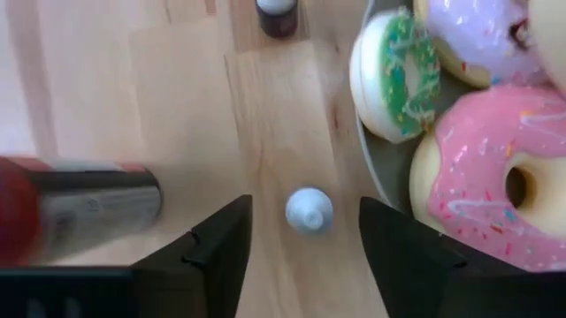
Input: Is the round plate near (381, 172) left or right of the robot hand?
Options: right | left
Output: right
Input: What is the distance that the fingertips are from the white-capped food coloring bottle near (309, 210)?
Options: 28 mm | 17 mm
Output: 17 mm
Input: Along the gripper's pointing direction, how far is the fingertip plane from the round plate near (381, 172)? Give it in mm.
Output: 8 mm
